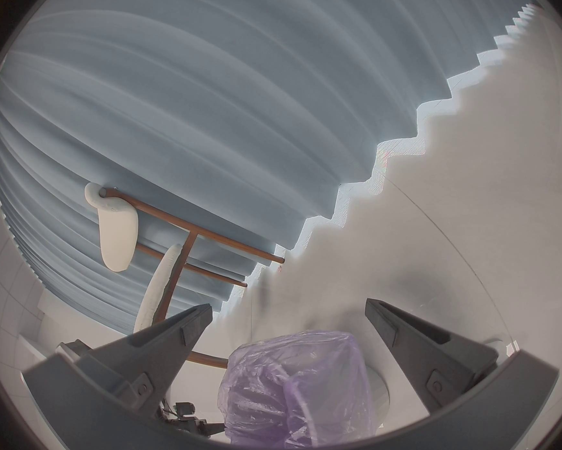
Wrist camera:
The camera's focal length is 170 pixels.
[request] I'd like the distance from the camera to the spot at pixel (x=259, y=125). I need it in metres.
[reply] roughly 0.418 m
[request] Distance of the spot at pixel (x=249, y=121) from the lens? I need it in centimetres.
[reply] roughly 40.6 cm
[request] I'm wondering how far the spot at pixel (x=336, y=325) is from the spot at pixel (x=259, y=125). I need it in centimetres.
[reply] roughly 57.3 cm
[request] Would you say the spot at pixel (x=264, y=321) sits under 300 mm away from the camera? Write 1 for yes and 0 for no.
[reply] 0
